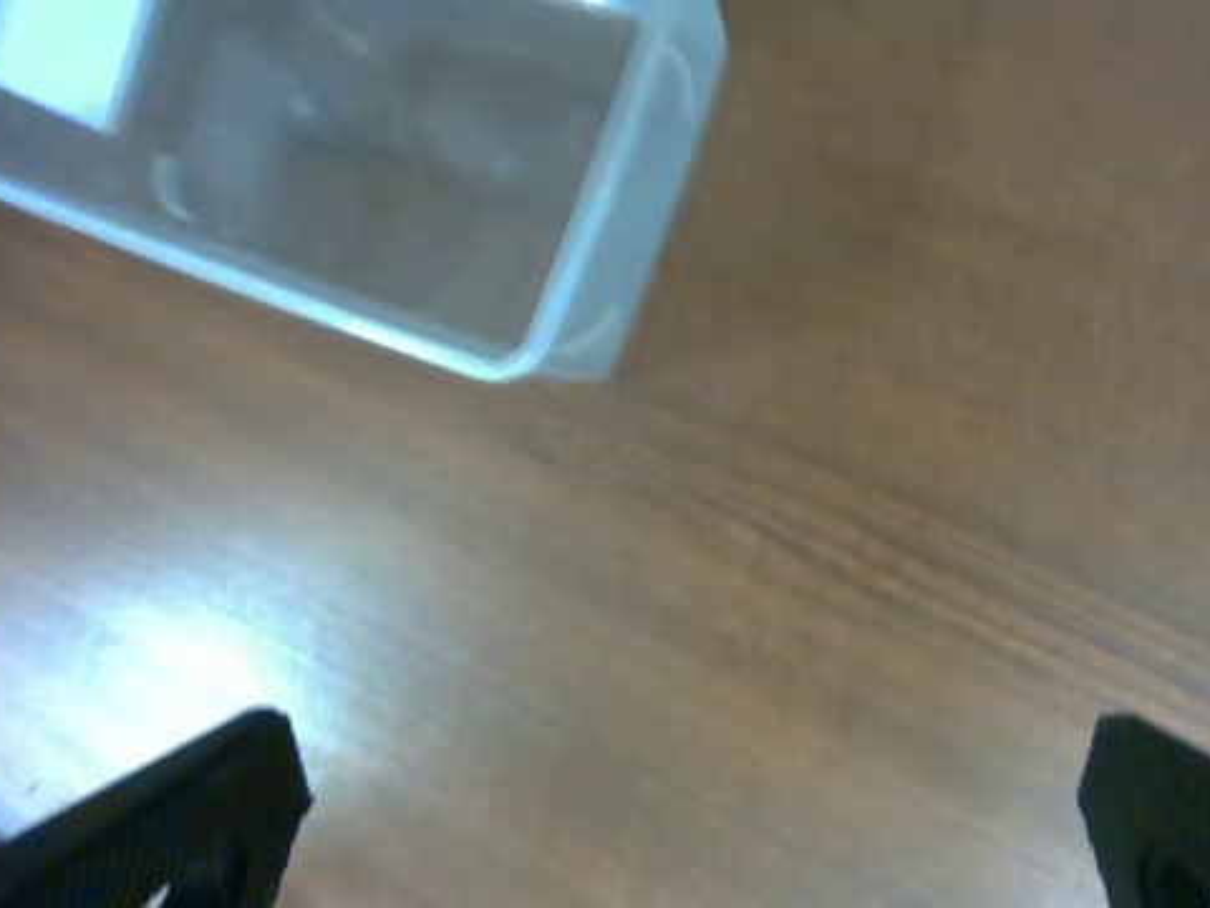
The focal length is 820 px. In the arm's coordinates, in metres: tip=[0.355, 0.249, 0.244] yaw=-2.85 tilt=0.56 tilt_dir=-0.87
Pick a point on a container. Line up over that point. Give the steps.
Container: at (397, 162)
Spot straight below the gripper: (833, 583)
Gap right in the image: about -0.211 m
Gap up in the image: about 0.199 m
Image right, in the arm's axes = (cos(yaw), sin(yaw)) = (cos(-2.85), sin(-2.85)) = (-0.958, -0.287)
Image up, in the arm's axes = (-sin(yaw), cos(yaw)) = (0.287, -0.958)
Move = gap right * image right + gap up * image up = -0.211 * (-0.958, -0.287) + 0.199 * (0.287, -0.958) = (0.259, -0.130) m
Target = tip + move = (0.355, 0.249) + (0.259, -0.130) = (0.614, 0.119) m
Distance to move = sqrt(0.259^2 + (-0.130)^2) = 0.290 m
Lined up before the move (within 0.02 m)? 0.290 >= 0.02, so no
